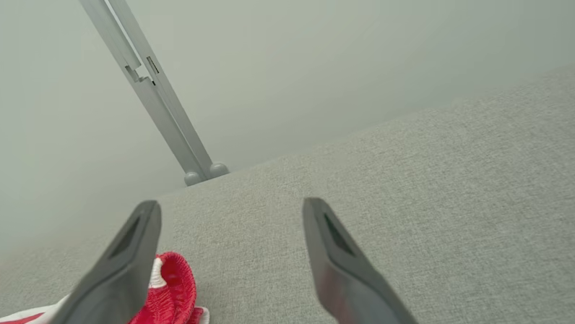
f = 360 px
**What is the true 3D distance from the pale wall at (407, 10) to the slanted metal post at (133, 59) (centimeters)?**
It's about 49.5 centimeters.

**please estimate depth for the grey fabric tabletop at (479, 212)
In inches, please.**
11.0 inches.

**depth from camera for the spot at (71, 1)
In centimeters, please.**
Around 60.3 centimeters.

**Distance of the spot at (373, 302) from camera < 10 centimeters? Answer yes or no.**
Yes.

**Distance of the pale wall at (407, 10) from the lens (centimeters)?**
It's roughly 64.3 centimeters from the lens.

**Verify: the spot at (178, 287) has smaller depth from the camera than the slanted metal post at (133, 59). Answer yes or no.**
Yes.

